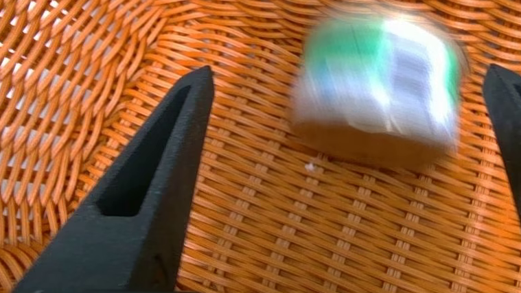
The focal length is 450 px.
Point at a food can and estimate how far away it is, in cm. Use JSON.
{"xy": [376, 88], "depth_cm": 15.3}
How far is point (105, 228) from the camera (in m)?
0.072
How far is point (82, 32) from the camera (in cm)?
19.6
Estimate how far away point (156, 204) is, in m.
0.077
